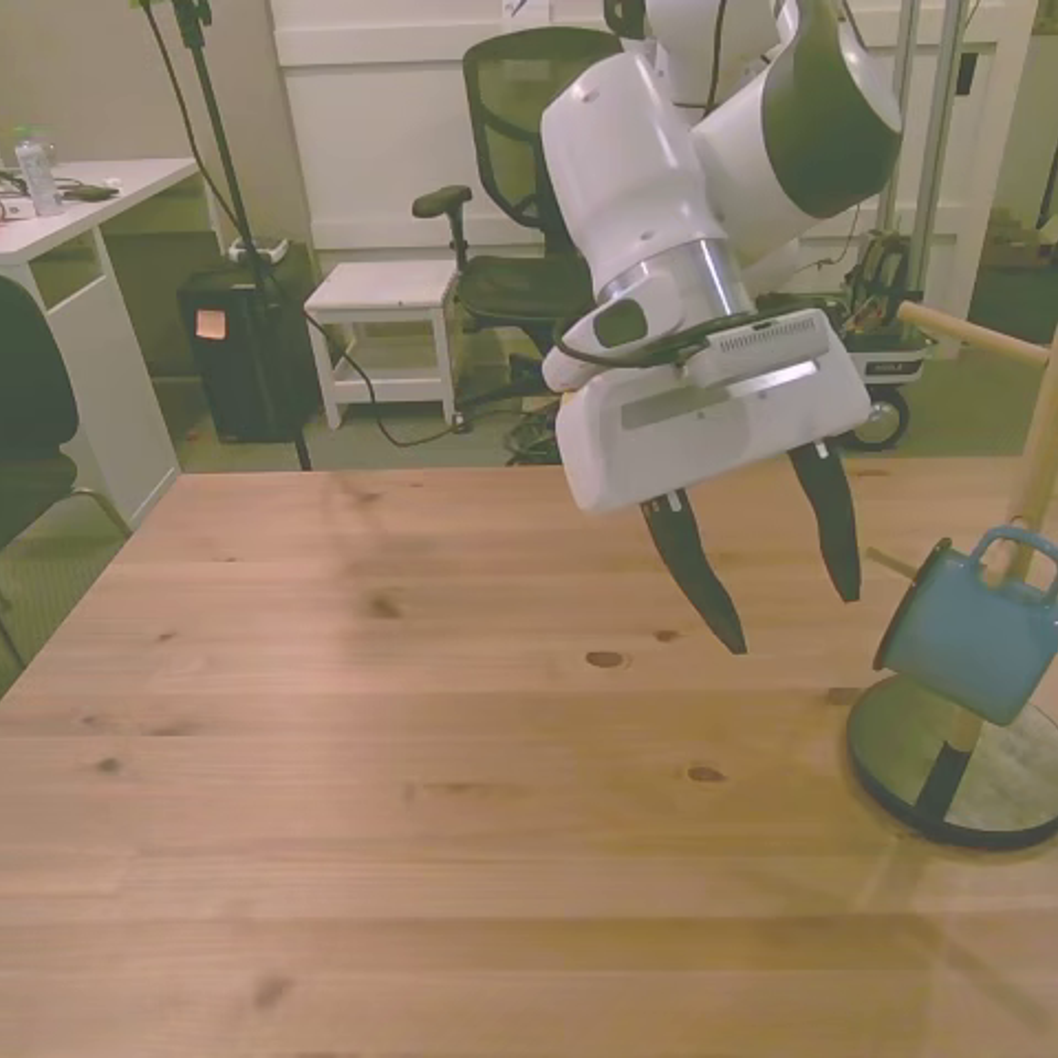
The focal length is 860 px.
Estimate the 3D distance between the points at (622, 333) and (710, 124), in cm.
17.1
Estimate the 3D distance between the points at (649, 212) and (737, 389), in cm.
11.2
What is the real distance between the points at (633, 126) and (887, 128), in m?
0.145
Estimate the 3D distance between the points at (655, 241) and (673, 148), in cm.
5.7
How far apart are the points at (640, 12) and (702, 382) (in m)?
0.503
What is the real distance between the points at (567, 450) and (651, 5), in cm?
42.0
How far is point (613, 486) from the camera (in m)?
0.470
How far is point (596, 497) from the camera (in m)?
0.475
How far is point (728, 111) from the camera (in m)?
0.528
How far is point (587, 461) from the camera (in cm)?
46.7
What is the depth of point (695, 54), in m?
0.682
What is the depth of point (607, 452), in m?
0.472
